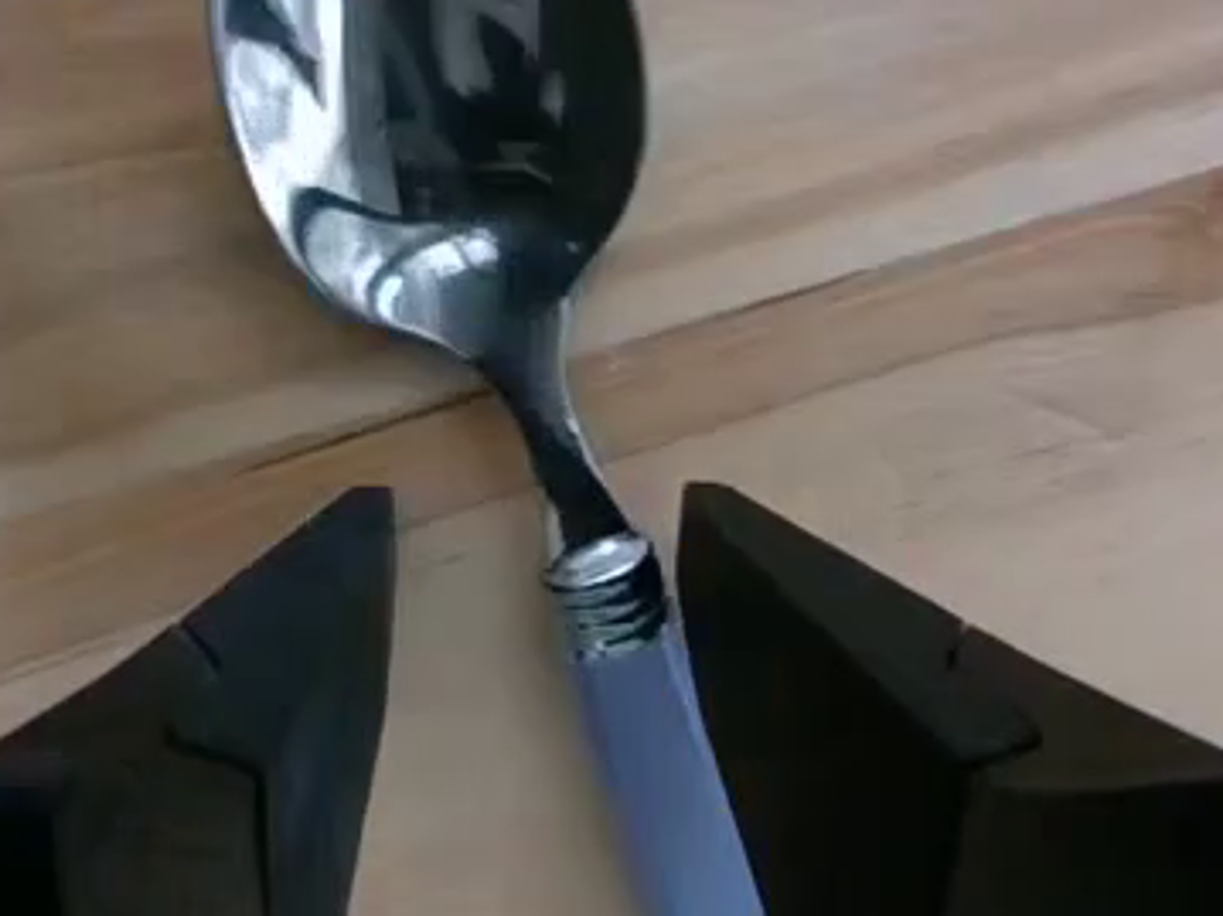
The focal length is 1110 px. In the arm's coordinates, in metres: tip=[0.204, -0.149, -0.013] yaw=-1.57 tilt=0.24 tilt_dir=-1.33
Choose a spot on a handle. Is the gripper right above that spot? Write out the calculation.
Handle: pixel (666, 781)
Where the gripper would land: (552, 538)
Error right in the image ≈ 0.010 m
Error up in the image ≈ -0.024 m
Image right, in the arm's axes = (cos(yaw), sin(yaw)) = (cos(-1.57), sin(-1.57)) = (0.001, -1.000)
Image up, in the arm's axes = (-sin(yaw), cos(yaw)) = (1.000, 0.001)
Move = error right × image right + error up × image up = 0.010 × (0.001, -1.000) + (-0.024) × (1.000, 0.001) = (-0.024, -0.010) m
New position = tip + move = (0.204, -0.149) + (-0.024, -0.010) = (0.180, -0.159) m
Distance to move = √((-0.024)² + (-0.010)²) = 0.026 m
Lined up (within 0.02 m)? 0.026 ≥ 0.02, so no
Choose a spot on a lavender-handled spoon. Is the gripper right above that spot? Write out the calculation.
Lavender-handled spoon: pixel (437, 49)
Where the gripper would land: (552, 538)
Error right in the image ≈ -0.013 m
Error up in the image ≈ 0.047 m
Image right, in the arm's axes = (cos(yaw), sin(yaw)) = (cos(-1.57), sin(-1.57)) = (0.001, -1.000)
Image up, in the arm's axes = (-sin(yaw), cos(yaw)) = (1.000, 0.001)
Move = error right × image right + error up × image up = -0.013 × (0.001, -1.000) + 0.047 × (1.000, 0.001) = (0.047, 0.013) m
New position = tip + move = (0.204, -0.149) + (0.047, 0.013) = (0.251, -0.136) m
Distance to move = √(0.047² + 0.013²) = 0.049 m
Lined up (within 0.02 m)? 0.049 ≥ 0.02, so no
